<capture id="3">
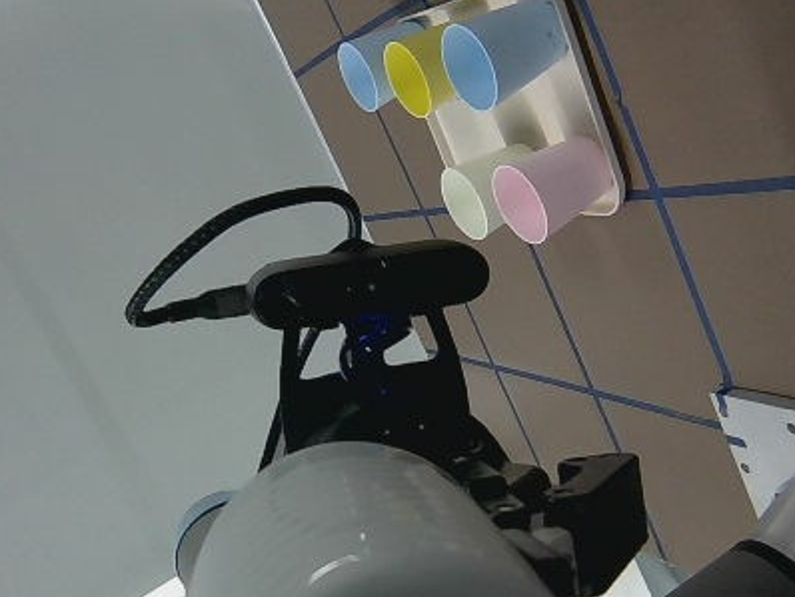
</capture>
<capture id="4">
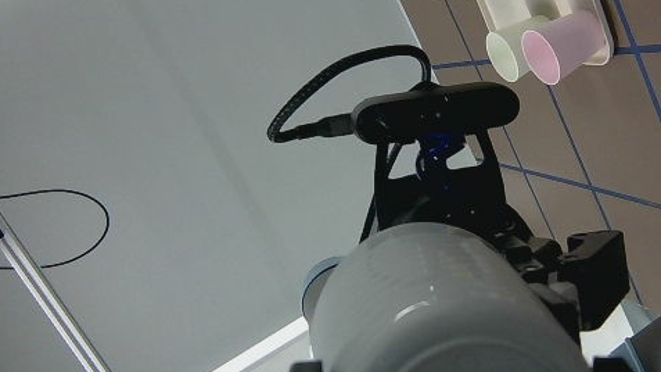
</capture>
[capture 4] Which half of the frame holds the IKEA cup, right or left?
Right
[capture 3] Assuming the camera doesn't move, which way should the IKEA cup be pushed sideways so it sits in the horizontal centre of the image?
Left
